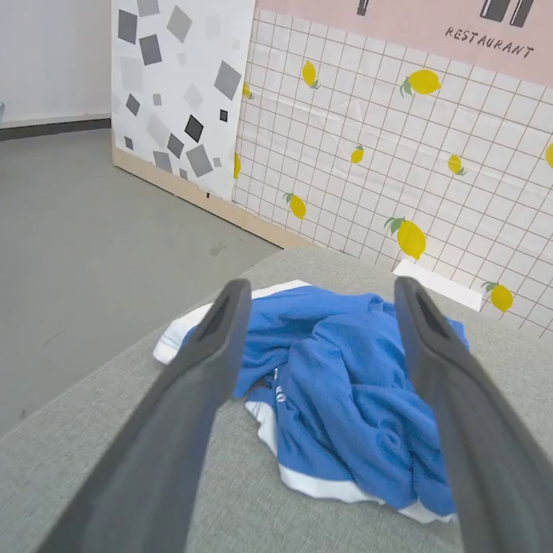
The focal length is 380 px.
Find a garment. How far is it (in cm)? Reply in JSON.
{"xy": [340, 392], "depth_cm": 22.8}
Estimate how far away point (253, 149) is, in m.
1.080
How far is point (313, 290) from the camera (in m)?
0.302
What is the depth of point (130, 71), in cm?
117.4
